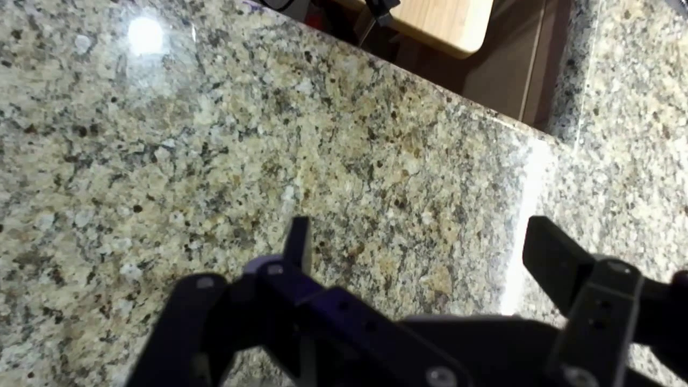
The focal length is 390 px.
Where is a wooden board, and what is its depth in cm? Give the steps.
Pixel: (436, 19)
Edge pixels: (393, 28), (486, 28)
Size in the image = 486 − 393 = 93 px
Real size ≈ 10.4 cm
Depth = focal length × real size ÷ size in the image = 390 × 10.4 ÷ 93 = 43.6 cm
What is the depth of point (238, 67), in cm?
28.7
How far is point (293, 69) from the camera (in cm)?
29.9
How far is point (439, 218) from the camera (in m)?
0.321
